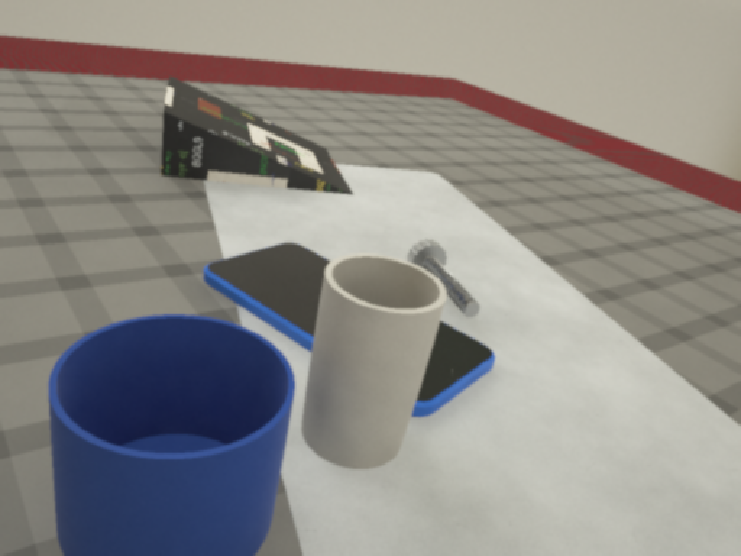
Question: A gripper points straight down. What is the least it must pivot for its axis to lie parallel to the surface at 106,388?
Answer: Around 0°.

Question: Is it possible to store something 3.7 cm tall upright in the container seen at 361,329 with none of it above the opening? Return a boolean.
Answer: True

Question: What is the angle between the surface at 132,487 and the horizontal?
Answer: Around 90°.

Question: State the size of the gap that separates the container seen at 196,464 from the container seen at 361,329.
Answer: Around 2.0 cm.

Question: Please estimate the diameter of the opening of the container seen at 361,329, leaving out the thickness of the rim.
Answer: Around 3.8 cm.

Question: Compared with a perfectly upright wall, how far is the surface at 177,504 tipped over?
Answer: Around 0°.

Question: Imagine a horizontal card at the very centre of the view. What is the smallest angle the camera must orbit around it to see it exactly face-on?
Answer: Around 64°.

